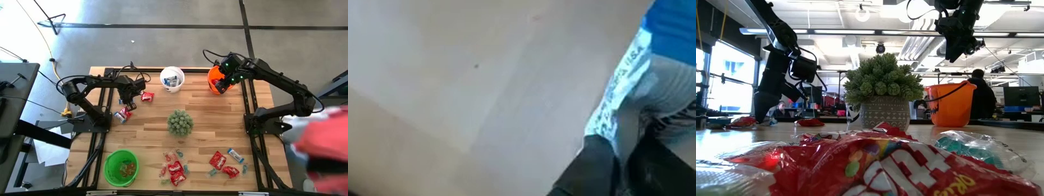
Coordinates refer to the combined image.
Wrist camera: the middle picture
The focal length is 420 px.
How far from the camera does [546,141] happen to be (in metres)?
0.12

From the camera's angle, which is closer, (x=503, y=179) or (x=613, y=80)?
(x=613, y=80)

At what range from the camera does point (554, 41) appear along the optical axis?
102 mm

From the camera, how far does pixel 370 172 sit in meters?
0.16

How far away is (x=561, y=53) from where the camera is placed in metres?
0.10

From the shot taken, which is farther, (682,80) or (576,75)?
(576,75)

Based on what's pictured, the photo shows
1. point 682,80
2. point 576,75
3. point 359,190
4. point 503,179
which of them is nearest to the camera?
point 682,80

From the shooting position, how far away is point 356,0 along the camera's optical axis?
4.60 inches

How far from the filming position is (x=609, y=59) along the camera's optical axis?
99mm

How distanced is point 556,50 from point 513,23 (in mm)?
12

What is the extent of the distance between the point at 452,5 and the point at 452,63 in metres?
0.02

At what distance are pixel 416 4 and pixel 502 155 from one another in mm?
51

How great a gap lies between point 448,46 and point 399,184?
2.57 inches

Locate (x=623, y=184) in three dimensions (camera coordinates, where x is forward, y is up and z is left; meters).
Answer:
(0.094, -0.020, -0.024)

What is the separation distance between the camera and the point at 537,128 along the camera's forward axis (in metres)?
0.12

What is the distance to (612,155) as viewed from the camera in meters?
0.09

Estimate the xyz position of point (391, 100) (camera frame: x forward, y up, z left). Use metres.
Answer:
(0.133, -0.001, 0.039)

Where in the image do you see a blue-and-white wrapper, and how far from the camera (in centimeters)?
[692, 82], 8.5 centimeters
